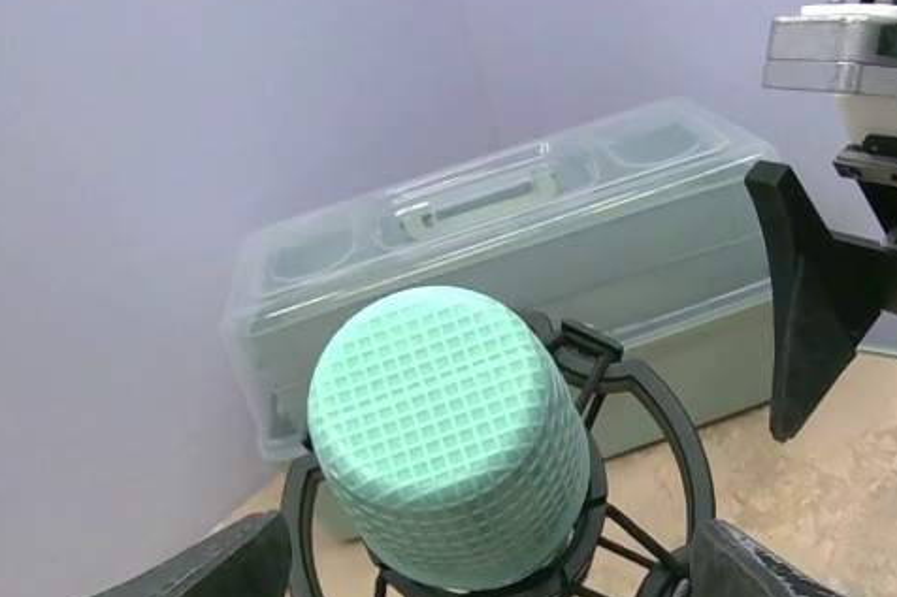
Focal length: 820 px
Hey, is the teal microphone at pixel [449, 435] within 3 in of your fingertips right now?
Yes.
